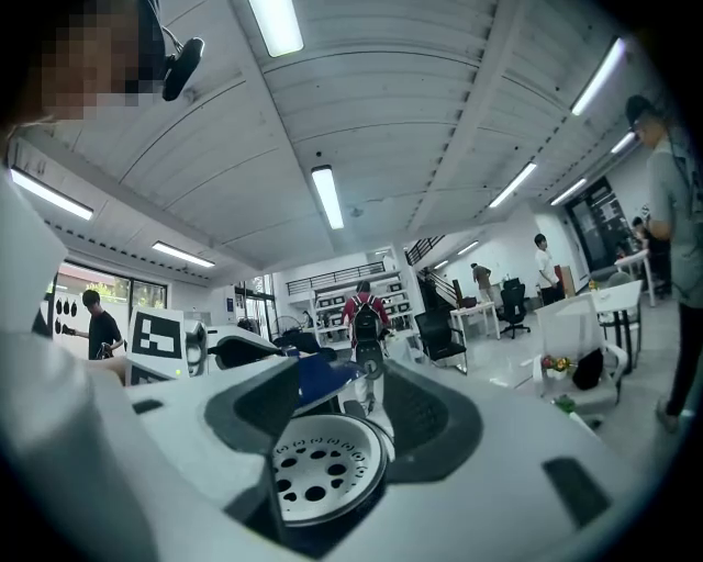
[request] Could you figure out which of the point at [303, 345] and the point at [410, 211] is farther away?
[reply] The point at [410, 211].
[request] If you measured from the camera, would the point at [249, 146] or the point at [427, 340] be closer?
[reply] The point at [249, 146].
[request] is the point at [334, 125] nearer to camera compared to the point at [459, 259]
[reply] Yes.
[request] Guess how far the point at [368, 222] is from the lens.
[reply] 3.11 m.
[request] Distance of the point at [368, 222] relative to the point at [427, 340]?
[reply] 2.33 m.
